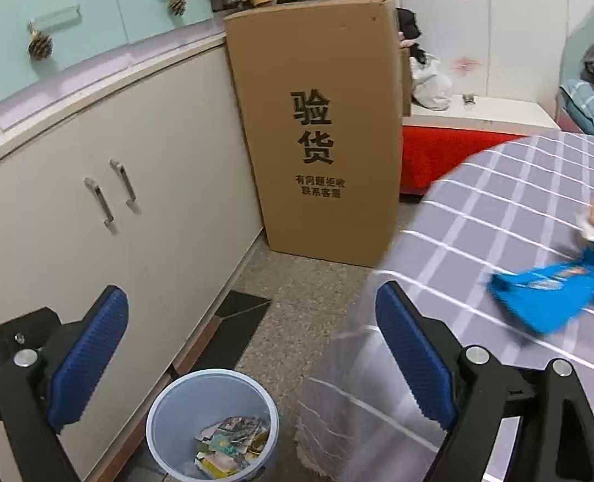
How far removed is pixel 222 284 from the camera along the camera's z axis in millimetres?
1040

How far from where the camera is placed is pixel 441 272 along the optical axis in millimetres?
190

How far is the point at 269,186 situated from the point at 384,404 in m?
0.977

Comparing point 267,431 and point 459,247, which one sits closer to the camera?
point 459,247

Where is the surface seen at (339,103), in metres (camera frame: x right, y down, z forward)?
(0.116, -0.347, 0.817)

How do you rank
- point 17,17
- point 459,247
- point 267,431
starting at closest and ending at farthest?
point 459,247, point 17,17, point 267,431

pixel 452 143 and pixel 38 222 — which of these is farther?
pixel 452 143

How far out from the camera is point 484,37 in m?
1.085

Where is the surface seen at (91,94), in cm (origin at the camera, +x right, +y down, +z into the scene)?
(-35.8, -25.1, 47.5)

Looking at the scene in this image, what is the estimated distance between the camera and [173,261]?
794mm

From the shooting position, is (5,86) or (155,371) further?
(155,371)

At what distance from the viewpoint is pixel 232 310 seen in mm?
1072

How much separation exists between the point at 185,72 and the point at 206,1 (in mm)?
330

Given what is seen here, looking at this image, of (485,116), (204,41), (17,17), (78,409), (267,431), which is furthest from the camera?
(485,116)

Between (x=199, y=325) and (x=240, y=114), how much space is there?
645 mm

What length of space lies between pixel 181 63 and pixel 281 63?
0.256 meters

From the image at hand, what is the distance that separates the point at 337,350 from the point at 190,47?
0.819 m

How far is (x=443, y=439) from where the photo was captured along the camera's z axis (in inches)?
4.63

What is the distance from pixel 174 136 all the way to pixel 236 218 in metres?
0.388

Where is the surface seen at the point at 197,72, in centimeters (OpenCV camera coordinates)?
(-24.0, -41.6, 74.0)

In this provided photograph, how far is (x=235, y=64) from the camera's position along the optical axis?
0.820 metres

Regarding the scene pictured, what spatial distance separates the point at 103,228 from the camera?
571 mm

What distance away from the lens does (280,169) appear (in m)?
1.014
